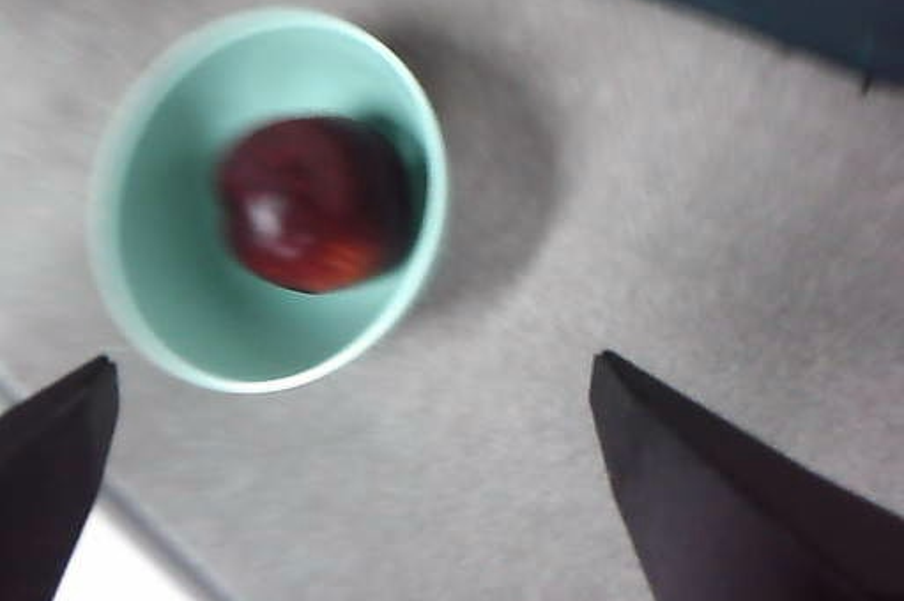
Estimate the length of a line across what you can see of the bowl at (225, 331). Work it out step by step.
Real size ≈ 12.3 cm
Edge pixels: (268, 9), (268, 391)
Size in pixels = 391 − 9 = 382 px
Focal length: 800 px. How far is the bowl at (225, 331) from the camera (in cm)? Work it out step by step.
Distance from the camera = focal length × real size ÷ size in pixels = 800 × 12.3 ÷ 382 = 25.8 cm
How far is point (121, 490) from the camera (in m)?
0.31
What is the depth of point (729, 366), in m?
0.24
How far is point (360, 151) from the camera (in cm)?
25.2
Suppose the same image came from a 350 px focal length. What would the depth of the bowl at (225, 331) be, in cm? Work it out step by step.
Distance from the camera = focal length × real size ÷ size in pixels = 350 × 12.3 ÷ 382 = 11.3 cm
